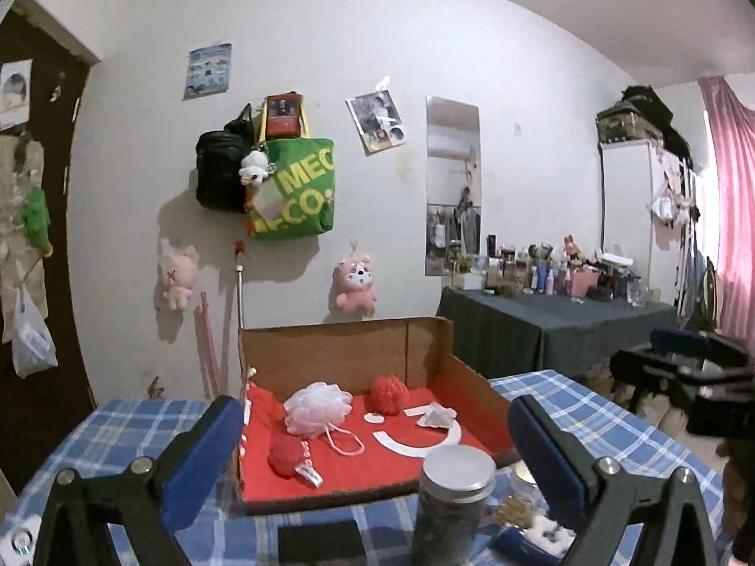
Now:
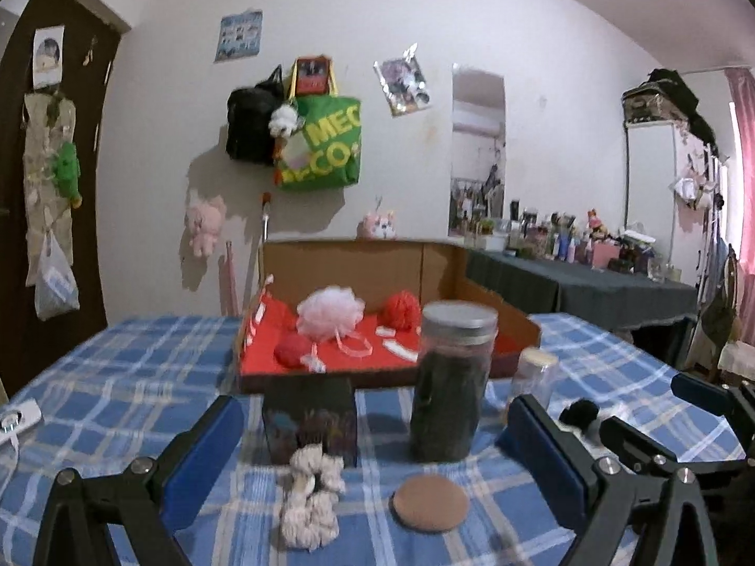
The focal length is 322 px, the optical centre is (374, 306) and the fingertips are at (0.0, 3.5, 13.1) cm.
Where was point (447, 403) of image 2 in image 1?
[446, 540]
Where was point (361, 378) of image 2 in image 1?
[359, 497]
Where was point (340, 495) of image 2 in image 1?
out of view
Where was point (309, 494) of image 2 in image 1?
out of view
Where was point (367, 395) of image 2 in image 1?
[366, 508]
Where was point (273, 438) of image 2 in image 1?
out of view
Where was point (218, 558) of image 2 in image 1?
out of view
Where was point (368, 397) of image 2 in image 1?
[367, 511]
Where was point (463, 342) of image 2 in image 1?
[462, 501]
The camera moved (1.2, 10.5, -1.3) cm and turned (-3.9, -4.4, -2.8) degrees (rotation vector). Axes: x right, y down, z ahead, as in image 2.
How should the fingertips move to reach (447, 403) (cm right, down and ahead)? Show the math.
Same point in image 1: (446, 540)
Lens distortion: too large to triangulate
Estimated depth ≈ 22.5 cm
Right of the camera ≈ 5.4 cm
Down from the camera ≈ 7.2 cm
From the fingertips = (right, down, depth) − fingertips = (5.4, 7.2, 22.5) − (0.0, 3.5, 13.1) = (5.4, 3.7, 9.4) cm
Between the fingers? no
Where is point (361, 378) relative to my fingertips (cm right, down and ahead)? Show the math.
Same point in image 1: (359, 497)
Lens distortion: too large to triangulate
Estimated depth ≈ 32.1 cm
Right of the camera ≈ -1.3 cm
Down from the camera ≈ 7.4 cm
From the fingertips = (right, down, depth) − fingertips = (-1.3, 7.4, 32.1) − (0.0, 3.5, 13.1) = (-1.3, 3.9, 19.0) cm
Between the fingers? no
